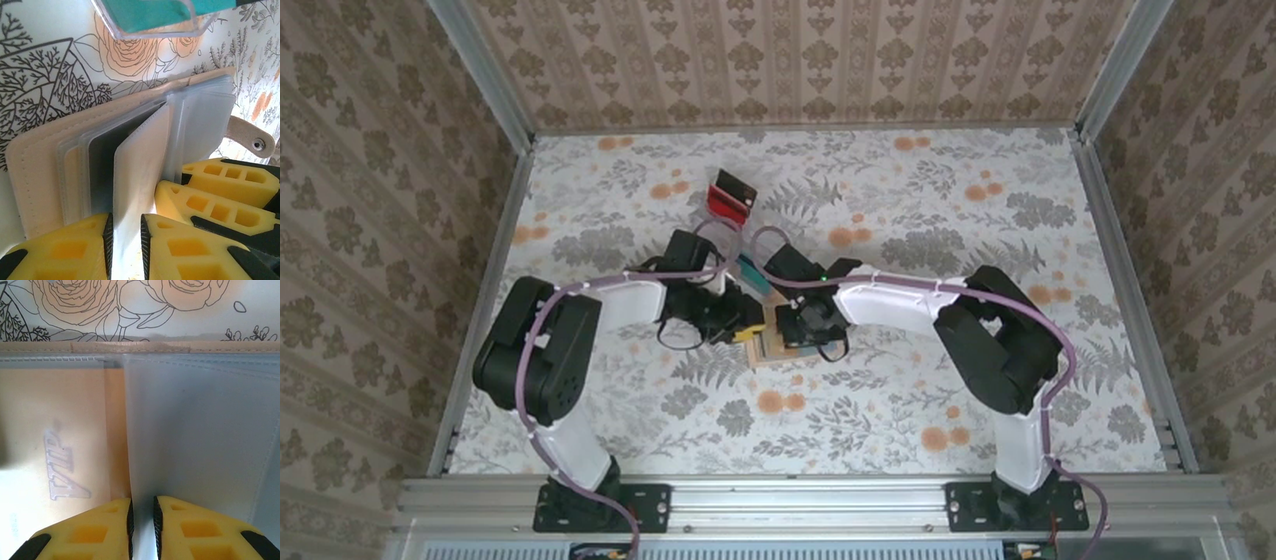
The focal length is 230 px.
the teal card at [156, 12] separation from fingertips = 7.8 centimetres
distance, fingertips to the pale pocket leaf at [139, 158] = 2.8 centimetres
the open card holder at [34, 169] side relative to gripper (left/right) = Left
